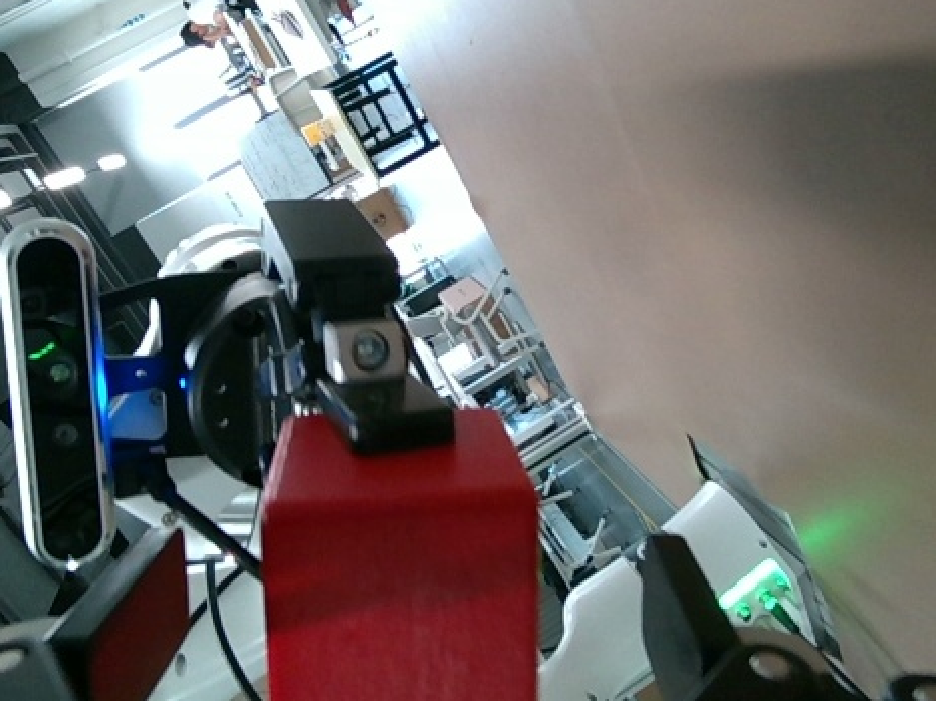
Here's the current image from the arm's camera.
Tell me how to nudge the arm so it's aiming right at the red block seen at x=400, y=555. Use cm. left 0.8, then down 1.6
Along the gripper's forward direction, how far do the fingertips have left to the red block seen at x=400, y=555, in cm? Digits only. 3.1
